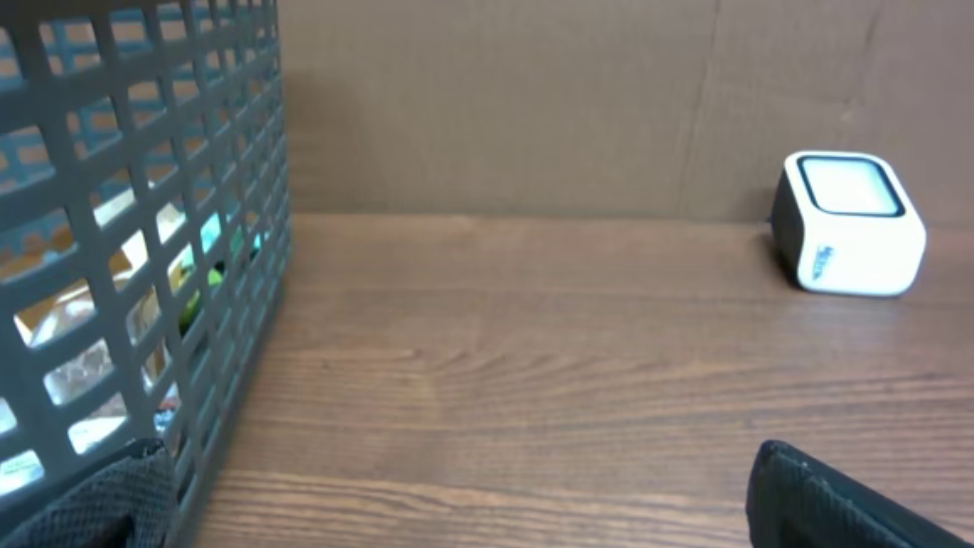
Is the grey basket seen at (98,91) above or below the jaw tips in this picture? In the picture, the grey basket seen at (98,91) is above the jaw tips.
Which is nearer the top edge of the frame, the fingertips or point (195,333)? Point (195,333) is closer to the top edge than the fingertips.
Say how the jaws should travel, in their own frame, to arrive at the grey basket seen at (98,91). About 10.5 centimeters to the left, 5.1 centimeters up and 9.7 centimeters forward.
